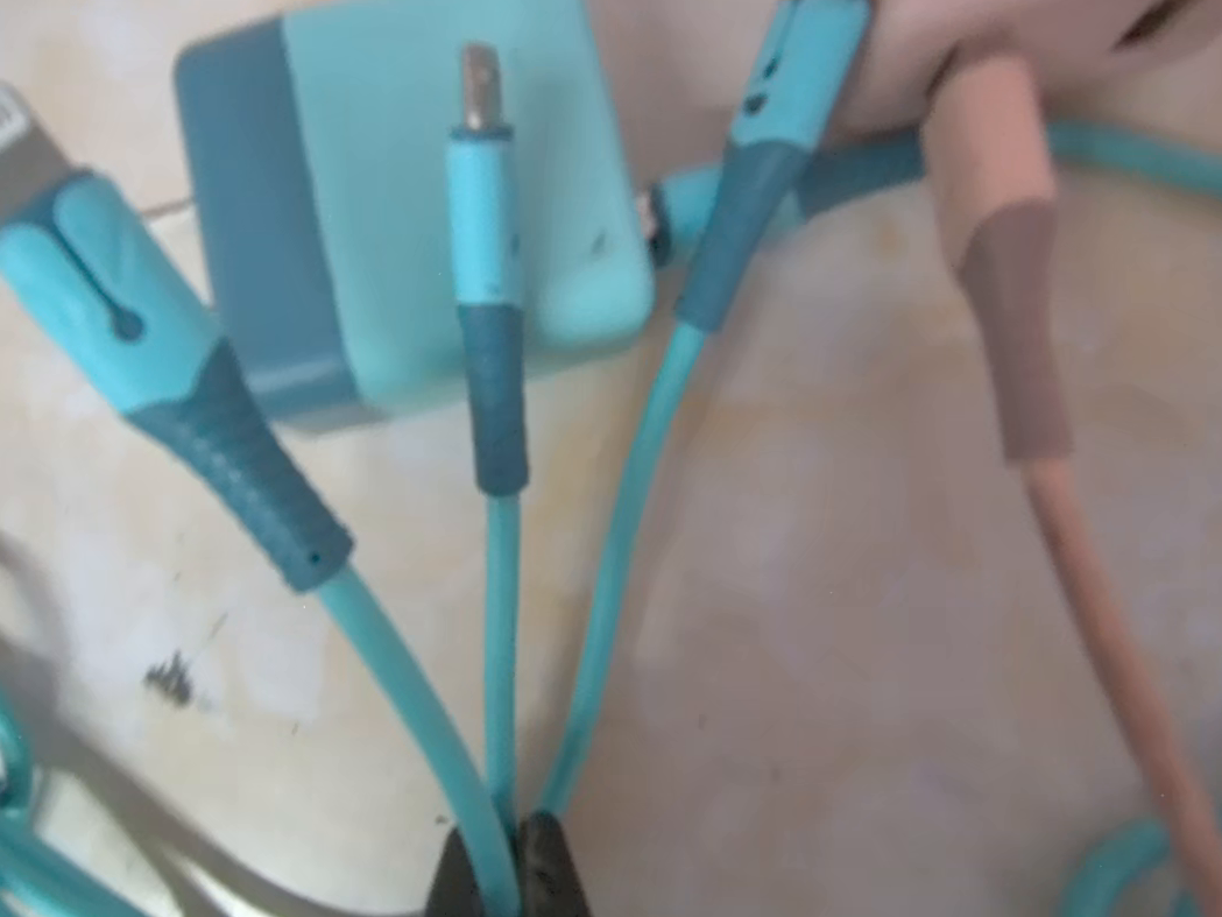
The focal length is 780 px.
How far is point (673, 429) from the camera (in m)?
0.100
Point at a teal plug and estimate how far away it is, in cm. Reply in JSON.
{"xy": [819, 28], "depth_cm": 7.6}
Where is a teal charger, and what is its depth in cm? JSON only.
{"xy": [322, 106], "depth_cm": 8.3}
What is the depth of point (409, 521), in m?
0.106
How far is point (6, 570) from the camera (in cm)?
11.9
